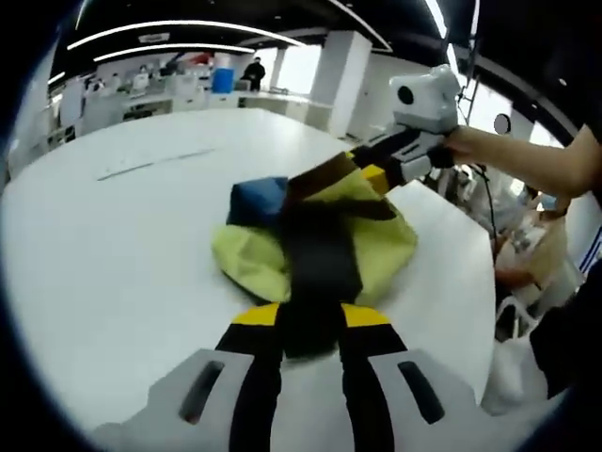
**Question:** Tell me the distance between the camera and point (435, 141).
[a] 10.1 centimeters
[b] 28.3 centimeters
[c] 16.9 centimeters
**Answer:** c

**Question:** Tell me the distance between the camera and point (308, 151).
[a] 47.5 centimeters
[b] 67.6 centimeters
**Answer:** a

**Question:** Tell me the distance between the camera and the garment at pixel (315, 247).
[a] 13.9 centimeters
[b] 25.5 centimeters
**Answer:** a

